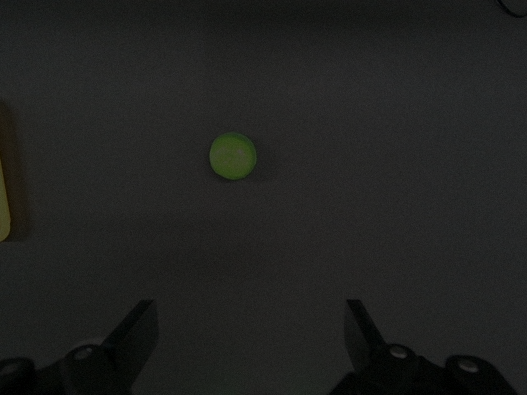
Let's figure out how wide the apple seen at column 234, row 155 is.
8 centimetres
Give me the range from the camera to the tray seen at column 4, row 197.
57 centimetres
